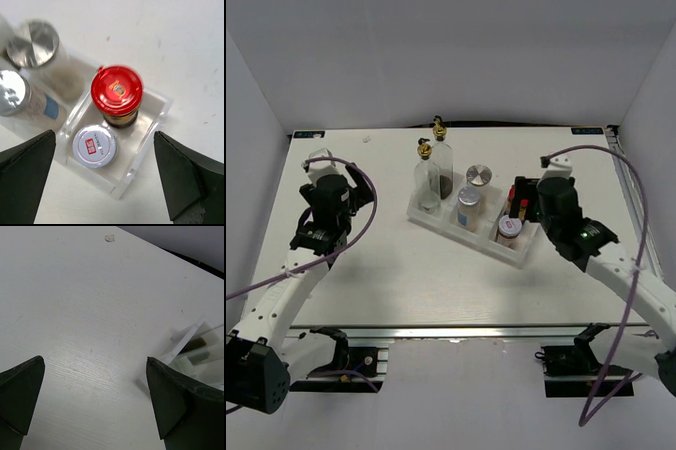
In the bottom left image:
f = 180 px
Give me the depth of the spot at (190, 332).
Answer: About 36.8cm.
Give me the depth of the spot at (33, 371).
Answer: About 12.3cm.
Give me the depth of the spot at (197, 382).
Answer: About 9.4cm.
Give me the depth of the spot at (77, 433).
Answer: About 31.7cm.
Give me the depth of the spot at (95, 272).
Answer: About 43.3cm.
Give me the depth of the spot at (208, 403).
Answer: About 6.4cm.
